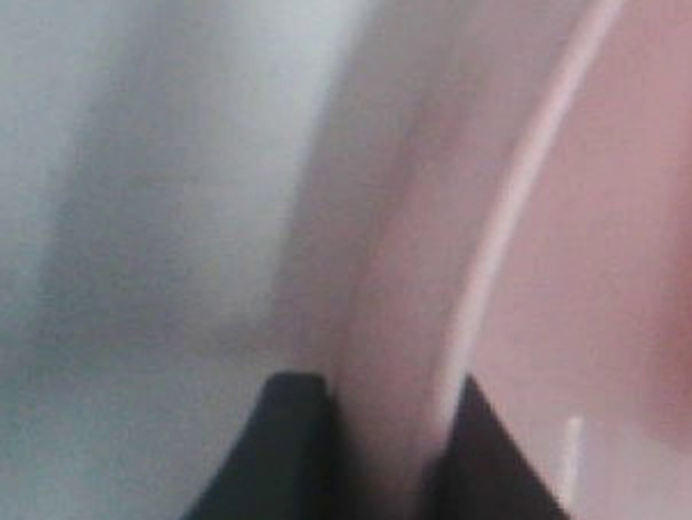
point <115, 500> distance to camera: 13.4 cm
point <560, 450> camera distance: 15.5 cm
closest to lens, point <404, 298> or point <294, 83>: Point <404, 298>
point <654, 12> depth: 14.5 cm
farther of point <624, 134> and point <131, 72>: Point <624, 134>
